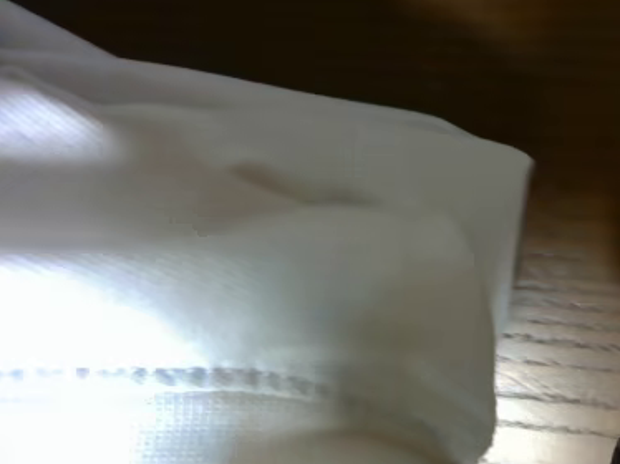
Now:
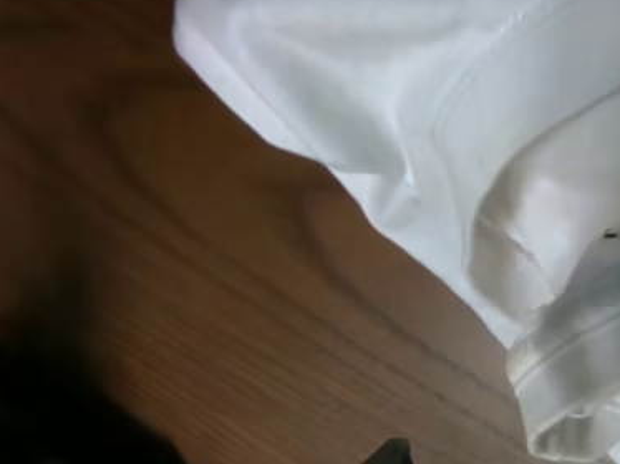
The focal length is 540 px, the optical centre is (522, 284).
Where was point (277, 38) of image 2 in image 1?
out of view
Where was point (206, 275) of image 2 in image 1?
out of view
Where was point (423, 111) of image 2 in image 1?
out of view
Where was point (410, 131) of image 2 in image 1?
out of view
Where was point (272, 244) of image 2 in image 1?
out of view
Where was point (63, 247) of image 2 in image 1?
out of view
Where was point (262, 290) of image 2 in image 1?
out of view
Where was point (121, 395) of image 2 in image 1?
out of view
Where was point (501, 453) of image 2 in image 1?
out of view
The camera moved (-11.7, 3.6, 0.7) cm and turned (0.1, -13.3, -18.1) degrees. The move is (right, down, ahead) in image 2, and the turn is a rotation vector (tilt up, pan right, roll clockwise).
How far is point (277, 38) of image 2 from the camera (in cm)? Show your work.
In image 1: out of view, so can't triangulate
Estimated depth ~ 17.8 cm
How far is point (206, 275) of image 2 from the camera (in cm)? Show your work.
In image 1: out of view, so can't triangulate
Estimated depth ~ 23.7 cm
